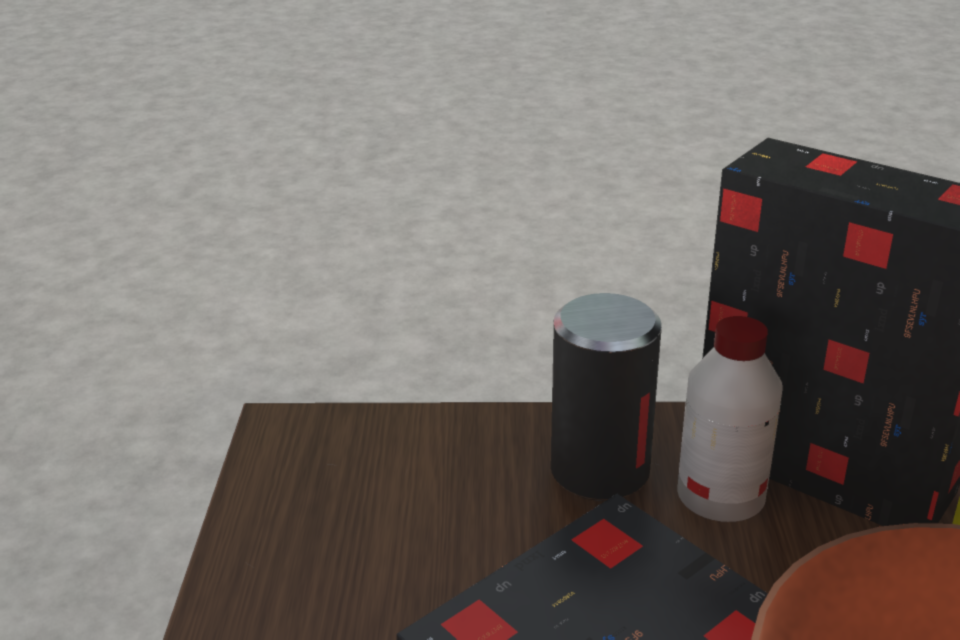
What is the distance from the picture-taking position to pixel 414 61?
4.14 m

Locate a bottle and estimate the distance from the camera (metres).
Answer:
(730, 424), 0.653 metres

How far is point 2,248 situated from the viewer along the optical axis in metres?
2.88

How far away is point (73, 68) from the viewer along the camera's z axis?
4.14 metres

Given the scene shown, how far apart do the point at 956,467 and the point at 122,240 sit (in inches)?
101.12

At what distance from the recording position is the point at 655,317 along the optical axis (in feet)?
2.20

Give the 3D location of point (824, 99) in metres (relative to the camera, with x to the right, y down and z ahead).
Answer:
(1.167, -0.747, 3.717)

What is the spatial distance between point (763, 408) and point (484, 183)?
257.1 cm

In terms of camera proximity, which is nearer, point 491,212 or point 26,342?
point 26,342

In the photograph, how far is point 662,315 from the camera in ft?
8.30

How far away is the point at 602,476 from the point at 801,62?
145.25 inches

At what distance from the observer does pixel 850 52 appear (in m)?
4.14

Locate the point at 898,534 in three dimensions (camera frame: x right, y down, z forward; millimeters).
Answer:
(197, 101, 518)

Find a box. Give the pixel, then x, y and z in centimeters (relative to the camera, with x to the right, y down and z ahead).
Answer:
[849, 322], at (21.5, 0.1, 63.9)

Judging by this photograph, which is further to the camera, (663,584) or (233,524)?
(233,524)

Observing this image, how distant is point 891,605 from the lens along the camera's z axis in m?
0.54

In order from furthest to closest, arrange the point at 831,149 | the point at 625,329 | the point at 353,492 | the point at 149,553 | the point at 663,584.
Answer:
the point at 831,149 → the point at 149,553 → the point at 353,492 → the point at 625,329 → the point at 663,584

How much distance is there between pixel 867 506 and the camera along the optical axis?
27.00 inches

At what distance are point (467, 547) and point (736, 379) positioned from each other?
193 millimetres
